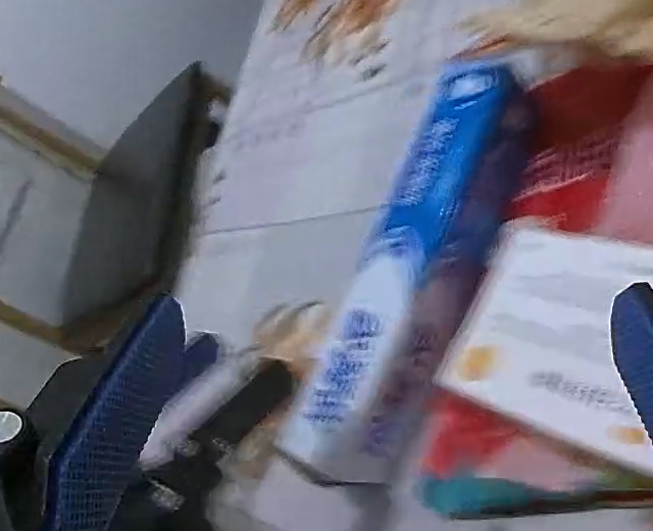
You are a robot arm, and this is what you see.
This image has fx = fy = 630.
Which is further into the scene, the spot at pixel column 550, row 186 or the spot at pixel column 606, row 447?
That's the spot at pixel column 550, row 186.

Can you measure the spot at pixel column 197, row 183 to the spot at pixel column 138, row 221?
It's about 9.9 cm.

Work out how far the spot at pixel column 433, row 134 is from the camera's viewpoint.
I'd say 27.0 cm.

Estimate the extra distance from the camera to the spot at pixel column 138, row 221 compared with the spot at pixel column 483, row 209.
The spot at pixel column 138, row 221 is 58.1 cm farther back.

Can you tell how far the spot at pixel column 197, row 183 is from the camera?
85.8 cm from the camera.

